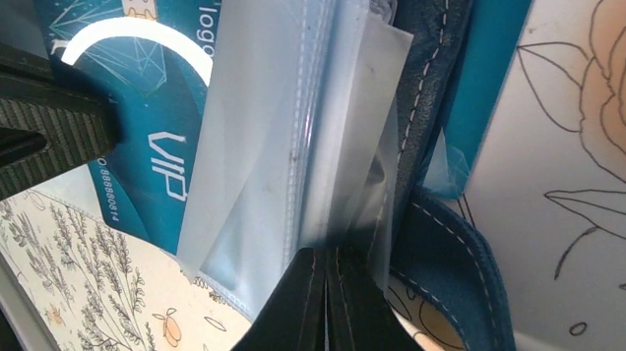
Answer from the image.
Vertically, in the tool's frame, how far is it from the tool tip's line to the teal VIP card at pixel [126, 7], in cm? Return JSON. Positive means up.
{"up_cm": 5.4}
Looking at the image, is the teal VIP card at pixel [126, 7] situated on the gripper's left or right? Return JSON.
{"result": "left"}
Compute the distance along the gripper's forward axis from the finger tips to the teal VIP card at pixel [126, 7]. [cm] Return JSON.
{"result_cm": 2.4}
